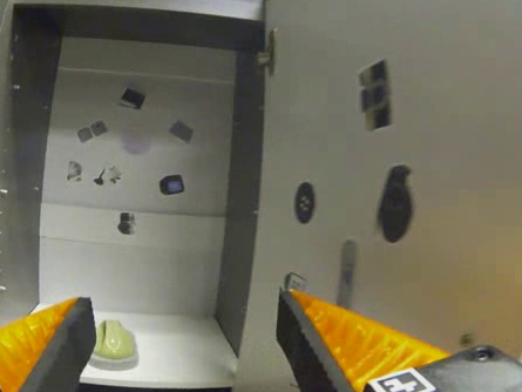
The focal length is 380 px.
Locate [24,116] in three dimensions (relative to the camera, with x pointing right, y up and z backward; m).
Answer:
(-0.347, 0.126, -0.477)

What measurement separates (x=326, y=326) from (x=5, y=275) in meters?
0.50

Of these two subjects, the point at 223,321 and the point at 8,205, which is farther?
the point at 223,321

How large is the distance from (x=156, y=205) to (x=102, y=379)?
0.37 meters

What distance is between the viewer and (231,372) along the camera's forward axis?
49.6 centimetres

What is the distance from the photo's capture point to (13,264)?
0.48m

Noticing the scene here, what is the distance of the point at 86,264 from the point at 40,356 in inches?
24.18

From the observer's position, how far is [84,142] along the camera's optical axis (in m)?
0.64

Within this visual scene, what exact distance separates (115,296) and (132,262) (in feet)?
0.28

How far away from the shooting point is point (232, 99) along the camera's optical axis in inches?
27.78

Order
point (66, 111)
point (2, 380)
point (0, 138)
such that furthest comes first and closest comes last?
point (66, 111)
point (0, 138)
point (2, 380)

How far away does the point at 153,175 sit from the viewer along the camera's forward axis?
2.209 ft

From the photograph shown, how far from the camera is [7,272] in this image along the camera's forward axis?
456mm

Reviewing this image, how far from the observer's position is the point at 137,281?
2.218ft

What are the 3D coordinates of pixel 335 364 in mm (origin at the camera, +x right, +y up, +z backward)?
(23, -56, -101)

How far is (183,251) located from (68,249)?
21.3cm

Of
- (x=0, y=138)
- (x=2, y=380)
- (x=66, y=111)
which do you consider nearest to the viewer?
(x=2, y=380)

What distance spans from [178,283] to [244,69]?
466 mm

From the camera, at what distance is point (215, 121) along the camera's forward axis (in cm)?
69.9

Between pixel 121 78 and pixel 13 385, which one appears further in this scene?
pixel 121 78

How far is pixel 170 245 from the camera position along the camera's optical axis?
68.9cm

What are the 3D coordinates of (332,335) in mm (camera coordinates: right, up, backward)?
(25, -53, -119)
